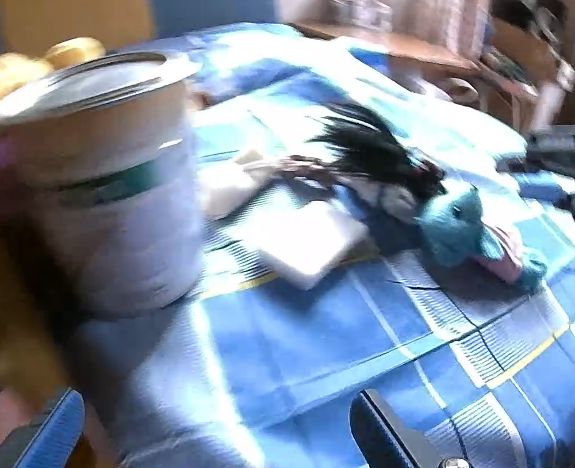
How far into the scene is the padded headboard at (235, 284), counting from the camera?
I can't answer that: there isn't a padded headboard in the photo.
Report the depth value at pixel (120, 21).
Roughly 28.2 inches.
Find the tin. Give the pixel, then the depth in inches.
(121, 199), 7.1 inches
